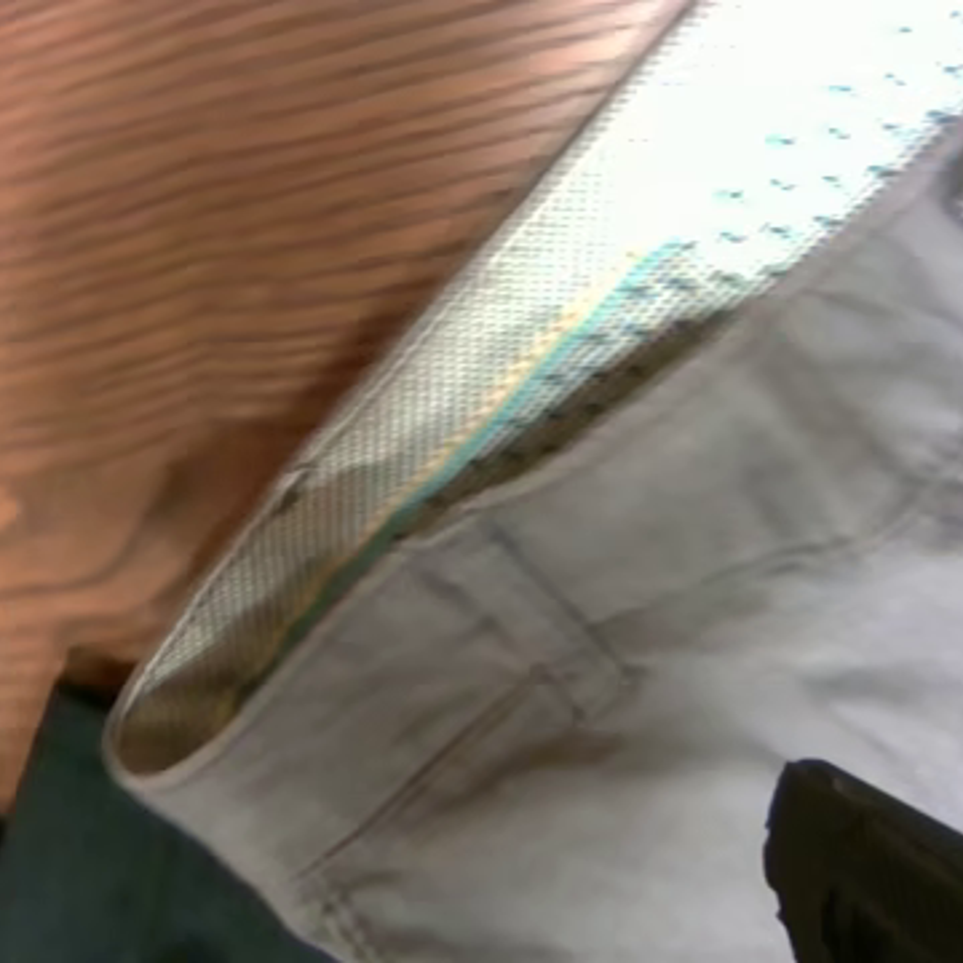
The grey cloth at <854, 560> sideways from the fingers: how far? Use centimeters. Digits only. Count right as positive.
+9.2
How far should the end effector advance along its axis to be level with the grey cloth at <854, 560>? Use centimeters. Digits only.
6.7
